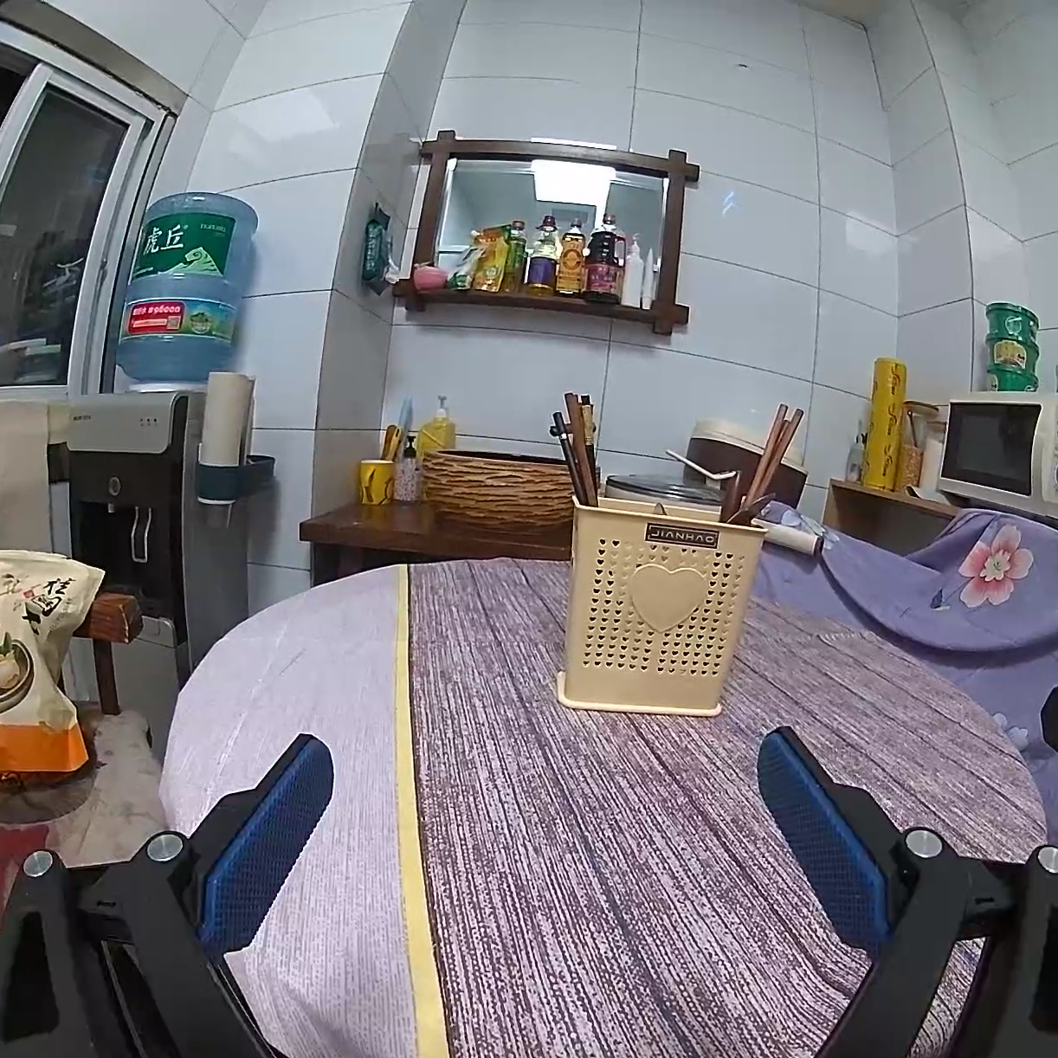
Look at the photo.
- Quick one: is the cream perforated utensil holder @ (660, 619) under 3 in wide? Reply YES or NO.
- NO
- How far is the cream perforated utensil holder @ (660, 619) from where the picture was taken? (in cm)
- 38.3 cm
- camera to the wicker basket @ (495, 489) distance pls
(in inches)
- 38.8 in
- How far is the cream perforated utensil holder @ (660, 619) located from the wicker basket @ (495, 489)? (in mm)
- 660 mm
